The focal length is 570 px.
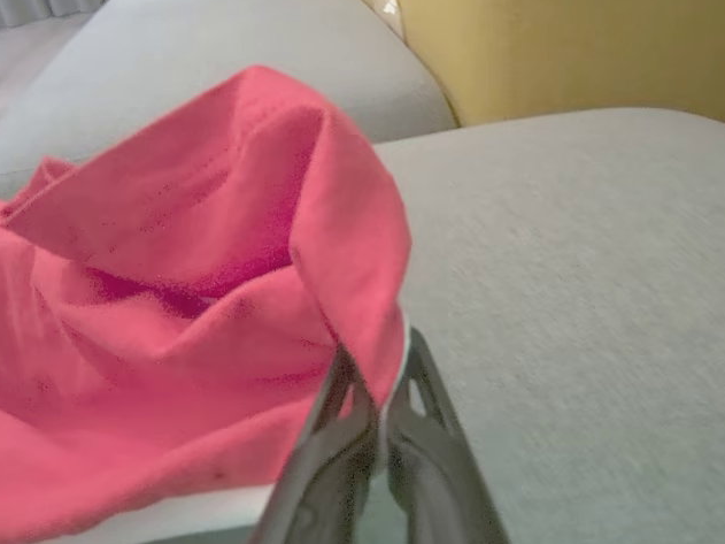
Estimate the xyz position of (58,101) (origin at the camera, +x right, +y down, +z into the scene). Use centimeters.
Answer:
(-36.0, -20.1, 68.4)

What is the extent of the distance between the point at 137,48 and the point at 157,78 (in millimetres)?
146

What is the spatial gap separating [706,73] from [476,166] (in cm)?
38.3

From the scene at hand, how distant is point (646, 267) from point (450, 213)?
0.109 metres

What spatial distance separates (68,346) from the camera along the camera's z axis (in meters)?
0.165

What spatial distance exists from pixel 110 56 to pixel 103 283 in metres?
0.771

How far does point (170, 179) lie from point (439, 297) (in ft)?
0.559

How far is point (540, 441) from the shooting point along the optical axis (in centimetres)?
20.1

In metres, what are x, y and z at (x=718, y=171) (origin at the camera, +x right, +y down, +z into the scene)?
(0.225, -0.063, 0.354)

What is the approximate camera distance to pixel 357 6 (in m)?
0.947

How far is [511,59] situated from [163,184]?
0.531 metres

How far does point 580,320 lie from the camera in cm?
24.7

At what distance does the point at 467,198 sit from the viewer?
1.136ft

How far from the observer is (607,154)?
1.261 feet

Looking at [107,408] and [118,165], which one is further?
[107,408]

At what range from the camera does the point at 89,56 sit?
0.821 metres

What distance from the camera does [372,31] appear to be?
0.813 metres

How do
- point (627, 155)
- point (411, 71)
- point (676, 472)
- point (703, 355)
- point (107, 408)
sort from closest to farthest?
point (107, 408), point (676, 472), point (703, 355), point (627, 155), point (411, 71)

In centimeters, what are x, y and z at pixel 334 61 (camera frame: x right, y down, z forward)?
(-3.4, -25.7, 70.7)

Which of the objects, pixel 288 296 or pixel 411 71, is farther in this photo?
pixel 411 71

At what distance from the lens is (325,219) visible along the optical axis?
9.9 centimetres

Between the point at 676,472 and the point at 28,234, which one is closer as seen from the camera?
the point at 28,234

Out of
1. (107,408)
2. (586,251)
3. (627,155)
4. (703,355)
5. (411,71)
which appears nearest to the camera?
(107,408)
